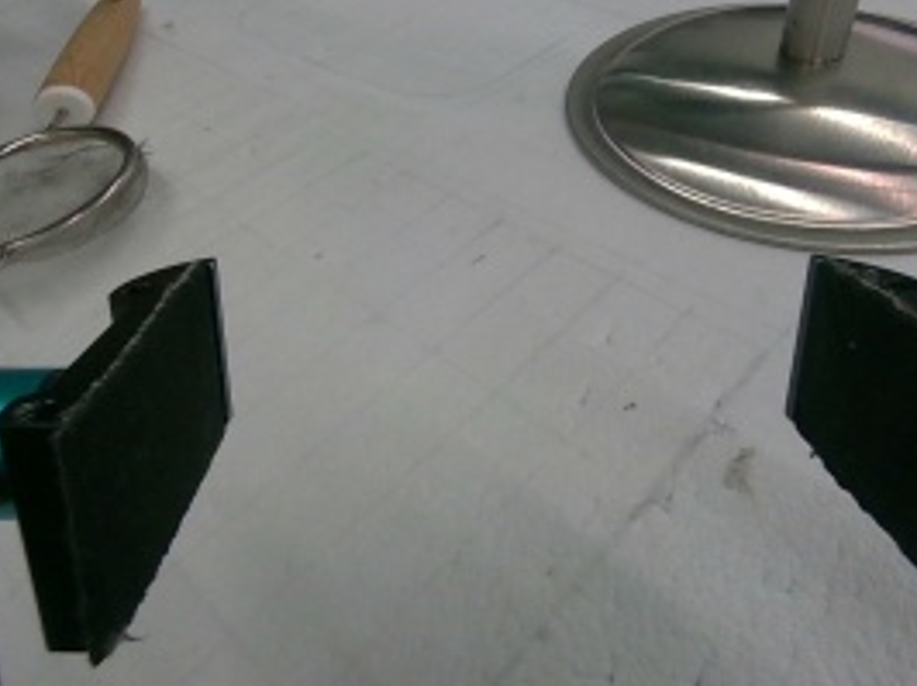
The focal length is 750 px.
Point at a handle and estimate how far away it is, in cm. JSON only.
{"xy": [94, 56], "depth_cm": 28.7}
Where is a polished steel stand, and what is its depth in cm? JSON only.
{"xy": [815, 125], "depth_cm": 21.3}
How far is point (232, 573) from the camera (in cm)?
14.1
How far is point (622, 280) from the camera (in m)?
0.189
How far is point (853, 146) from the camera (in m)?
0.204
